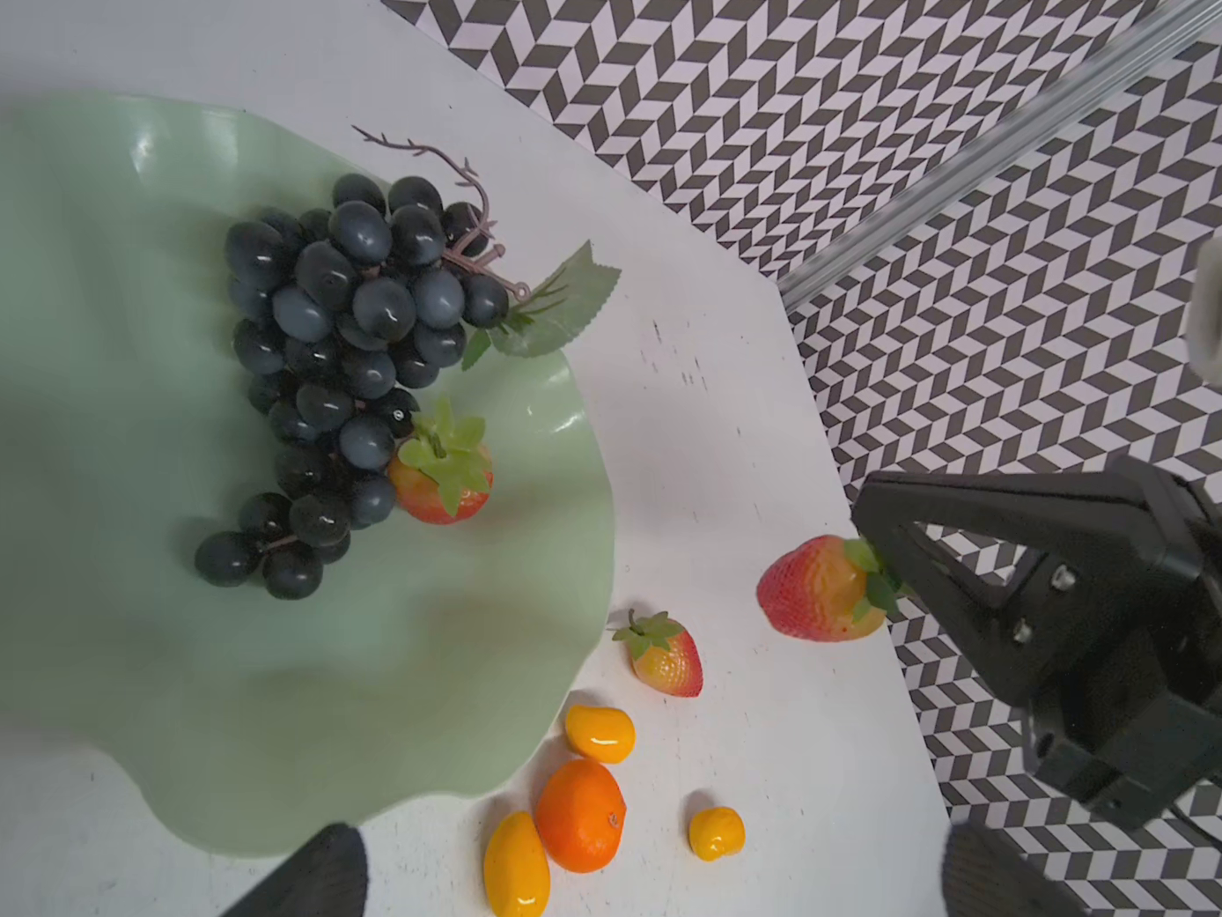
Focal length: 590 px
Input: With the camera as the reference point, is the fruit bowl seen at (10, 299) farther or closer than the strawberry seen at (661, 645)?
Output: closer
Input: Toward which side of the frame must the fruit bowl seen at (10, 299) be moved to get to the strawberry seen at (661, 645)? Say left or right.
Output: right
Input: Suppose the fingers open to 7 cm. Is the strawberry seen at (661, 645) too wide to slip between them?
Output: No
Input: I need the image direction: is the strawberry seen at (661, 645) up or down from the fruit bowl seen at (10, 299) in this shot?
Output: down
